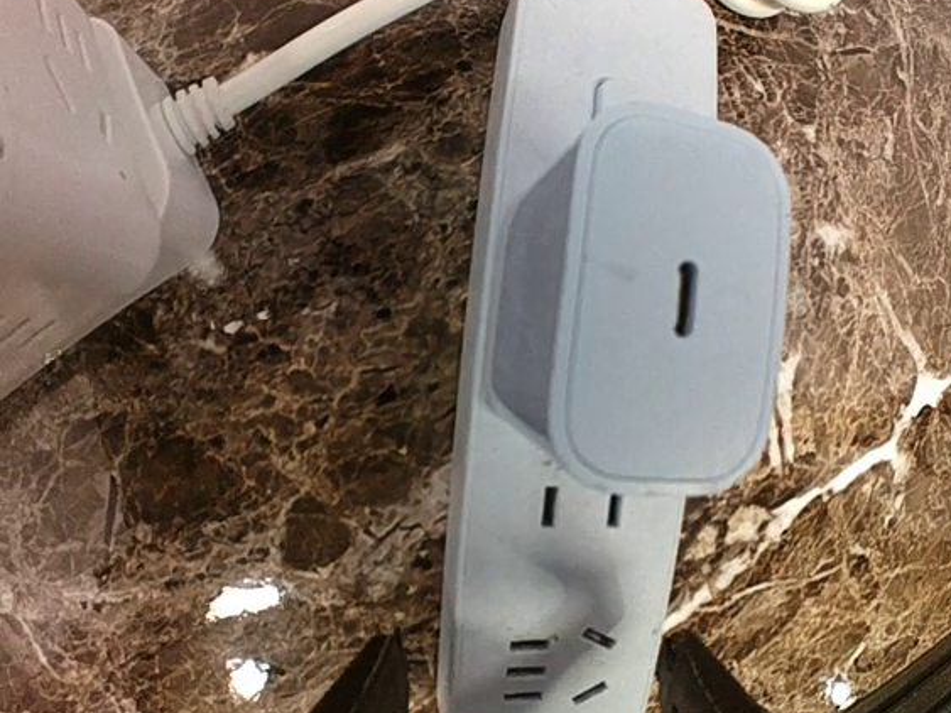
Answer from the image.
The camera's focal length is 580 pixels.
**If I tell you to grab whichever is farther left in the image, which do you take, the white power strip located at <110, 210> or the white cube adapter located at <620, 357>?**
the white power strip

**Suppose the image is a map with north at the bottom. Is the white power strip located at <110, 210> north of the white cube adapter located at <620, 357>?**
no

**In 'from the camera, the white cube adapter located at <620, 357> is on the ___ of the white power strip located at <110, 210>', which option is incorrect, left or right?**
left

